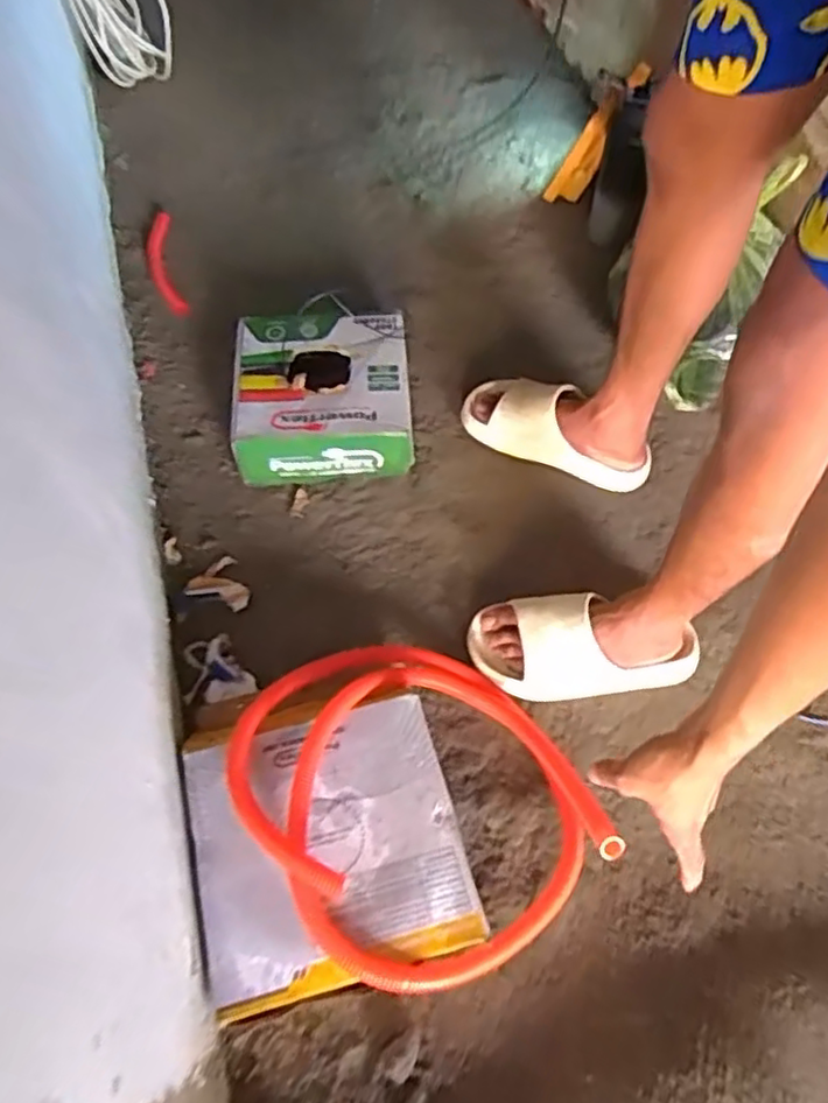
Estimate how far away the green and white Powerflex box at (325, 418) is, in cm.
108.9
